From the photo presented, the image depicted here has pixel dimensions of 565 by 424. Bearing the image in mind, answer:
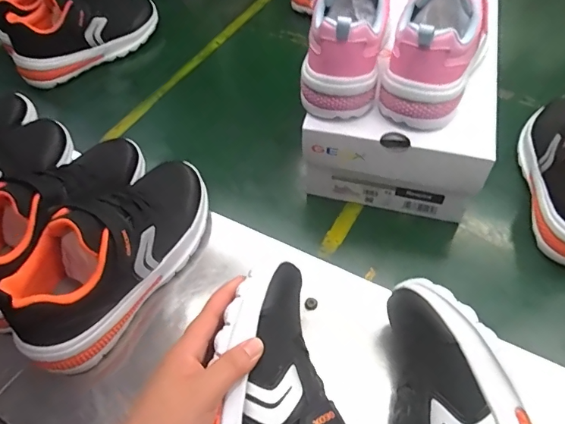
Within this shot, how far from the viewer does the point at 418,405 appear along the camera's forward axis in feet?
1.02

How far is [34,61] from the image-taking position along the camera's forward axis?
646 millimetres

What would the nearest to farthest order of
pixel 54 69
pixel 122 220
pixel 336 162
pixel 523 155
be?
pixel 122 220, pixel 336 162, pixel 523 155, pixel 54 69

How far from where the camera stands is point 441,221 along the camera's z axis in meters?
0.51

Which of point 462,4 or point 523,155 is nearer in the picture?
point 462,4

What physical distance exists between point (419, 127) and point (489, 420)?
0.871ft

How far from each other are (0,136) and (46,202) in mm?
169

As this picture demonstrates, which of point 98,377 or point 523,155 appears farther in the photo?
point 523,155

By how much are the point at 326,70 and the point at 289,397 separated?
28.7 cm

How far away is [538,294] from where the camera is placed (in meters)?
0.52

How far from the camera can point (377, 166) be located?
0.47m

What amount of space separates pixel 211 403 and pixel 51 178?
0.27m

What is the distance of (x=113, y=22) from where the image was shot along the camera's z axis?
2.273 feet

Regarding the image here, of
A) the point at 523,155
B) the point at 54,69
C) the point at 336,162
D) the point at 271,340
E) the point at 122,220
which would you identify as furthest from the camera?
the point at 54,69

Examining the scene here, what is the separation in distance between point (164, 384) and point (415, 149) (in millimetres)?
308

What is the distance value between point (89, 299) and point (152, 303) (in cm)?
8.7

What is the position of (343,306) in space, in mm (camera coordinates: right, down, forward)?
(61, 96, 446)

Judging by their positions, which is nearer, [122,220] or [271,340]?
[271,340]

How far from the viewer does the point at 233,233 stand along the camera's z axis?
49.9 centimetres

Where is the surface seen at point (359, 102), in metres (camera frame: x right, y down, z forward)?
(0.076, -0.109, 0.437)

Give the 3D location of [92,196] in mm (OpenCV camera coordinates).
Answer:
(-182, -15, 422)

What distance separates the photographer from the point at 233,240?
1.625ft

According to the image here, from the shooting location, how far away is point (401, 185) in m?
0.48
